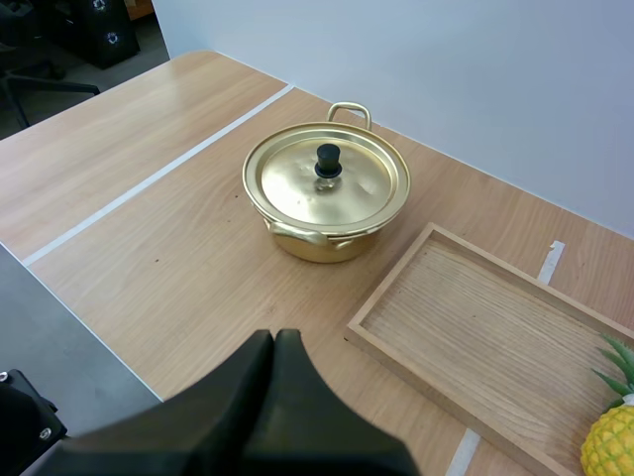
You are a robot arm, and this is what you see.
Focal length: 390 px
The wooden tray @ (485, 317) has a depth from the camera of 369 millimeters.
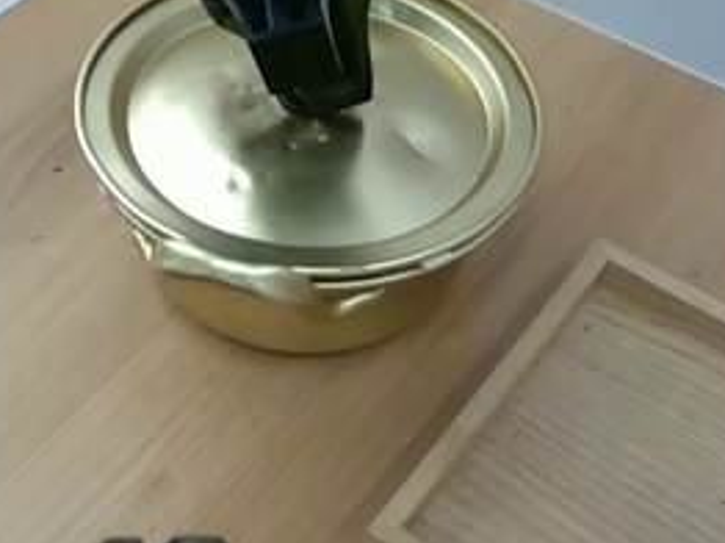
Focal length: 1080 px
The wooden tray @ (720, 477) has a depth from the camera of 384 millimeters.
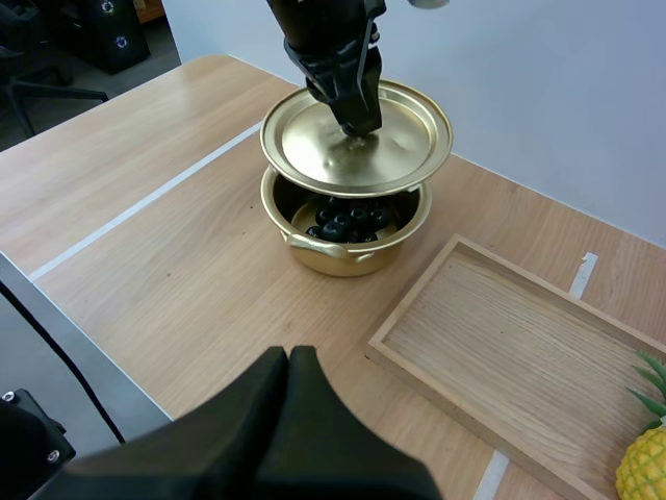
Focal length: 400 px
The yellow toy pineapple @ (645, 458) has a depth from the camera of 265 millimeters.
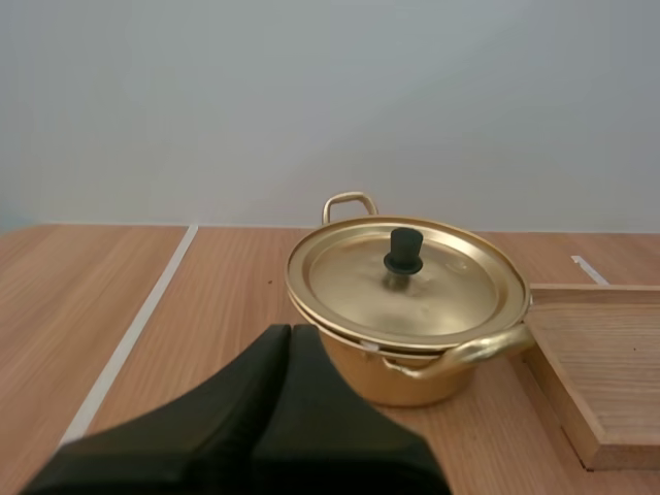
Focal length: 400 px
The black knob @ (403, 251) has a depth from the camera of 274 millimeters.
